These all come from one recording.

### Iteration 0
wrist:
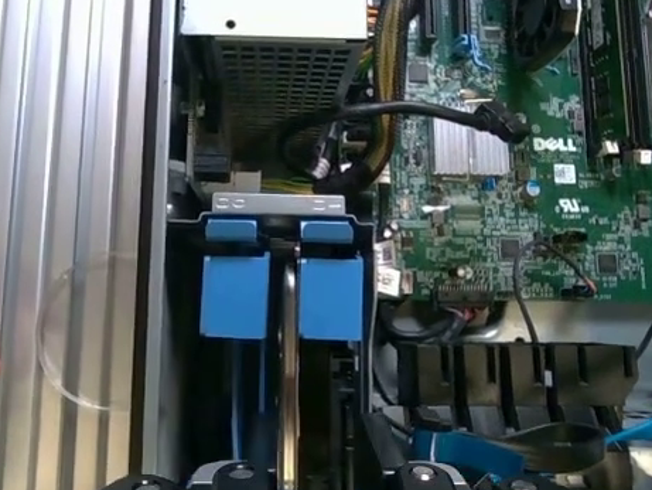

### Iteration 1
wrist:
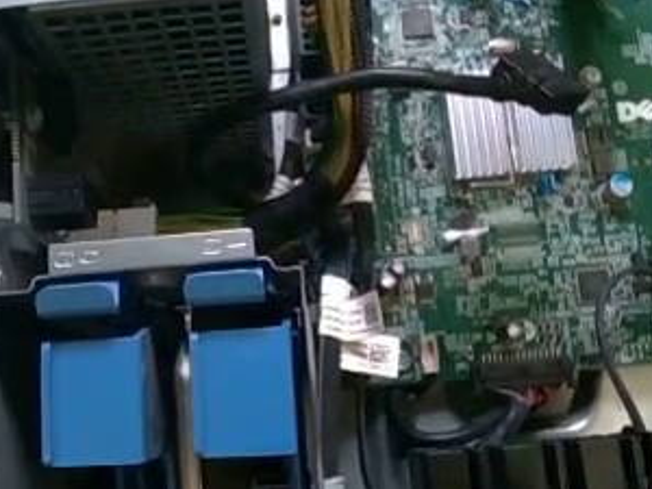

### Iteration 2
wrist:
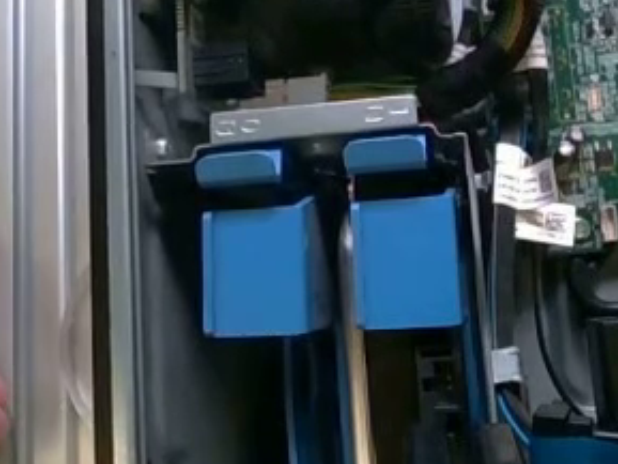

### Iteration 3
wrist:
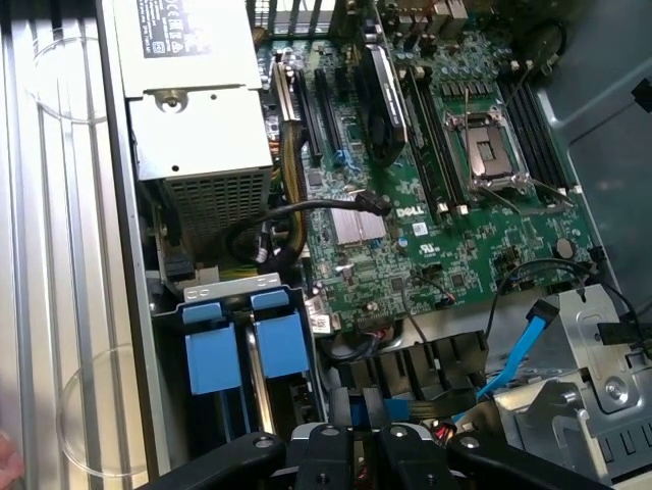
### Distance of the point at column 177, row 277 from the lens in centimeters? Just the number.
20.2

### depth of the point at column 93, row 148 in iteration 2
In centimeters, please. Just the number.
17.4

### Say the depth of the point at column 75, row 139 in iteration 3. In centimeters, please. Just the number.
35.4

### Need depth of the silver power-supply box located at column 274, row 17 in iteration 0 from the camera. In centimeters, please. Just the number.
18.3

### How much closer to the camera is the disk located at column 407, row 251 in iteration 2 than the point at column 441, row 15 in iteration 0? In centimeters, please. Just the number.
17.5

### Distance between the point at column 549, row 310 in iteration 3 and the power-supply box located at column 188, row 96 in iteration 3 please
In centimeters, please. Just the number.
24.9

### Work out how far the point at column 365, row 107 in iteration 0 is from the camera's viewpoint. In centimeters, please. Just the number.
24.5

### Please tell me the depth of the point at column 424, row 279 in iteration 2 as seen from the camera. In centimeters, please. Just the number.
17.2

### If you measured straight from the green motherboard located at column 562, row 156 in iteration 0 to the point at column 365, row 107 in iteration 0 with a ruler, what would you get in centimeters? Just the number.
16.3

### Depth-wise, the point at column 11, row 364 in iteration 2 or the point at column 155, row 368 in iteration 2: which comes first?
point at column 155, row 368 in iteration 2

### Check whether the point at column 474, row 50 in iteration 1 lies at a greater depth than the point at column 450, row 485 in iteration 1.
yes

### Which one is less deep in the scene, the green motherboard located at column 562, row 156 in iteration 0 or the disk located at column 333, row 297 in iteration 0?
disk

